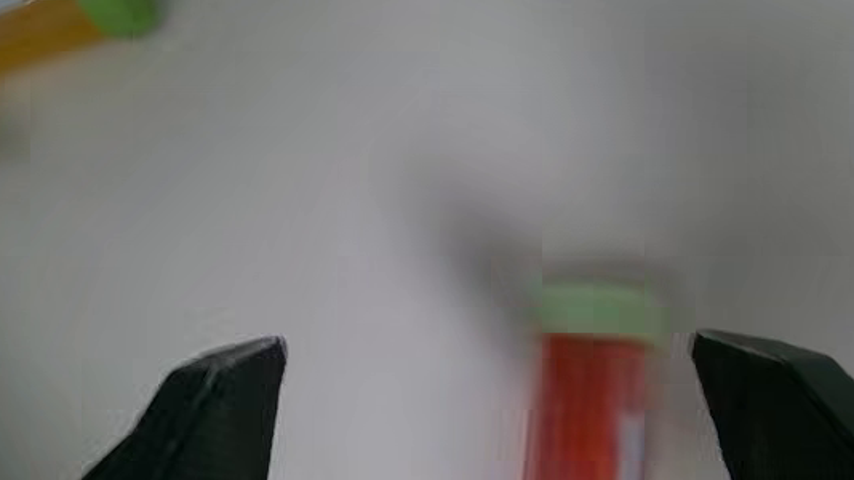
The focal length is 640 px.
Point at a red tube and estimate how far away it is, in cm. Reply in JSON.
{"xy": [581, 445], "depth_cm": 14.5}
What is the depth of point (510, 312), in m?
0.159
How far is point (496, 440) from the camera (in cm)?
15.7
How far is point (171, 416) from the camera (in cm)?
6.9
